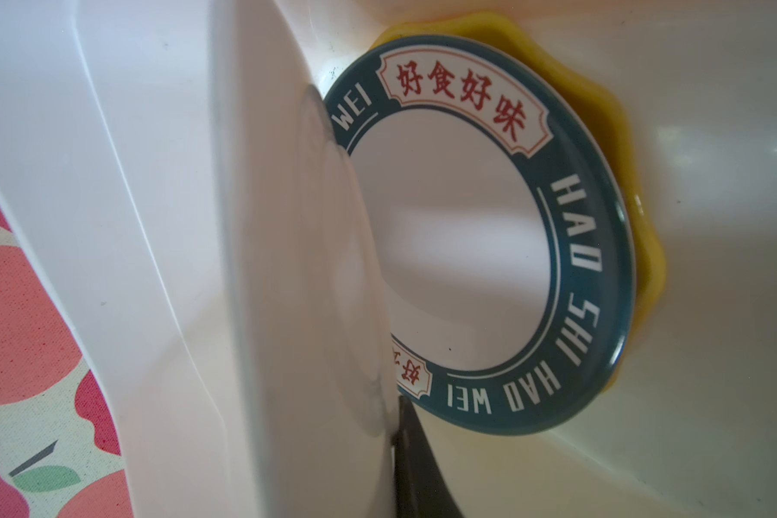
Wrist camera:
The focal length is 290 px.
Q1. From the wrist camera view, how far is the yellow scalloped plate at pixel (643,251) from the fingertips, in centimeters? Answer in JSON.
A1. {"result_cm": 10.3}

